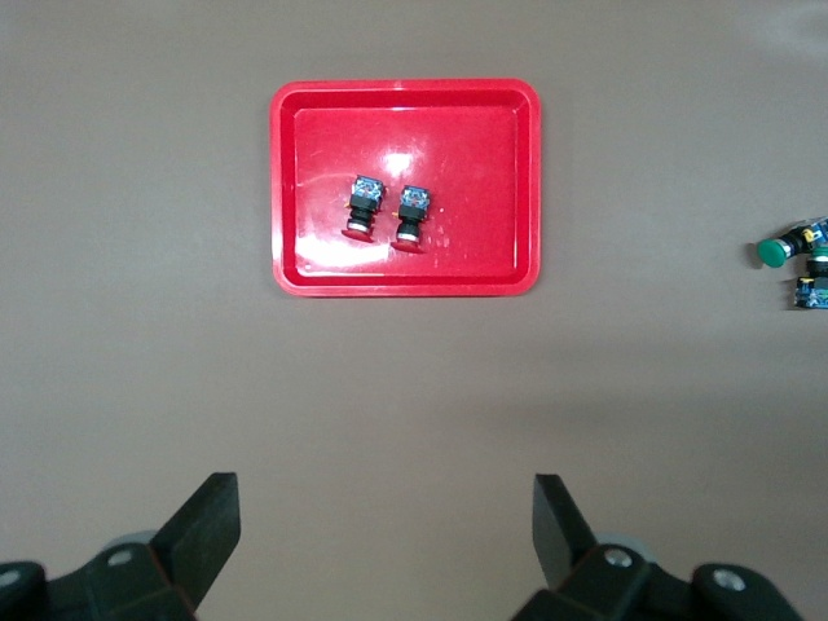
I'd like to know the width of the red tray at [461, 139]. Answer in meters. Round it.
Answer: About 0.33 m across.
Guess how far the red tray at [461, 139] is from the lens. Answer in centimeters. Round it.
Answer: Around 64 cm.
